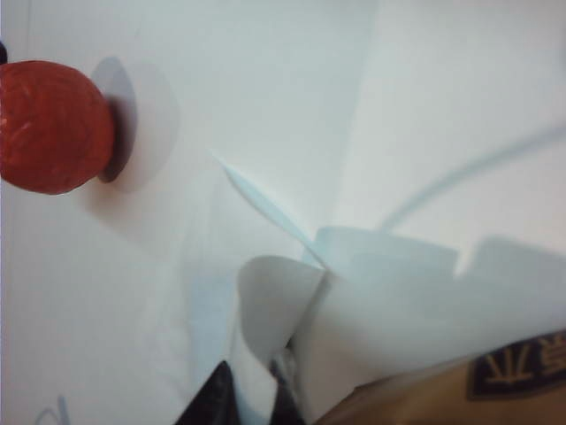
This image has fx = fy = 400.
From the lens, point 349,119 is about 15 centimetres away.
By my estimate, point 507,378 is 10 centimetres from the camera.
Of point 203,359 and point 279,204, the lower depth value goes to point 279,204.
